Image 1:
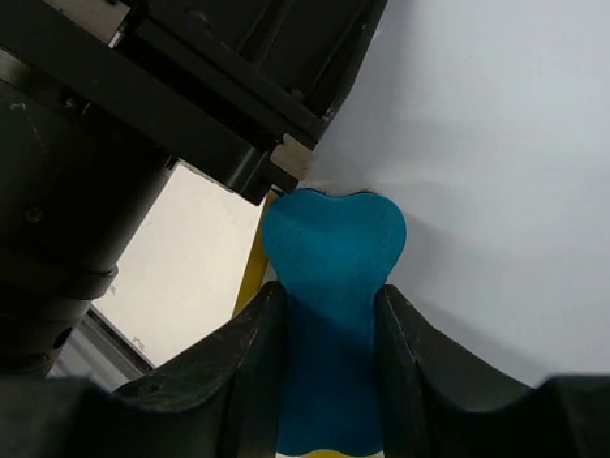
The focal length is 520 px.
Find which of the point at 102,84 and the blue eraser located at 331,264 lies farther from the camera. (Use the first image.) The blue eraser located at 331,264
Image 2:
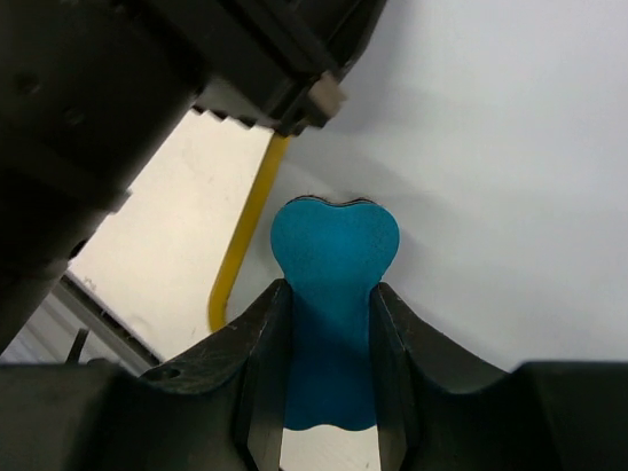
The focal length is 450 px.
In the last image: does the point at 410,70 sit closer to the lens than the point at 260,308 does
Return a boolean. False
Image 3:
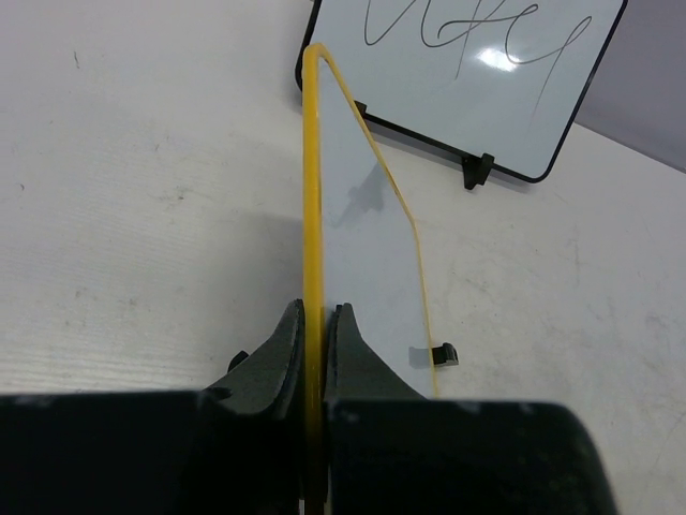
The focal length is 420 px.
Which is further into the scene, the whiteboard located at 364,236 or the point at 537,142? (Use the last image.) The point at 537,142
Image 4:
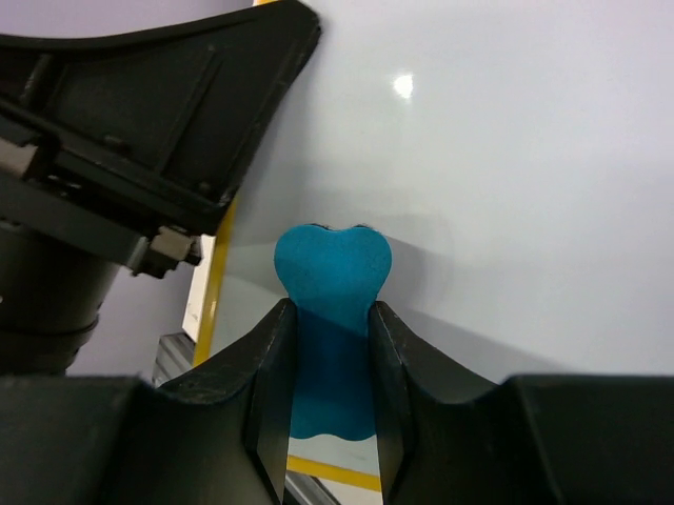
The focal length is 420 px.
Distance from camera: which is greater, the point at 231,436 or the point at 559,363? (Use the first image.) The point at 559,363
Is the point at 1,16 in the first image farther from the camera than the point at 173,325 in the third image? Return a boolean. False
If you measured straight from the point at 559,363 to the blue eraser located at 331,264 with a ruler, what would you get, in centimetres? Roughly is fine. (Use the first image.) 9 cm
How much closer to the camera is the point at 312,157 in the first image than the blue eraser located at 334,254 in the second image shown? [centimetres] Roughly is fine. 2 cm
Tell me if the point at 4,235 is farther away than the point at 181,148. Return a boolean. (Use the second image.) False
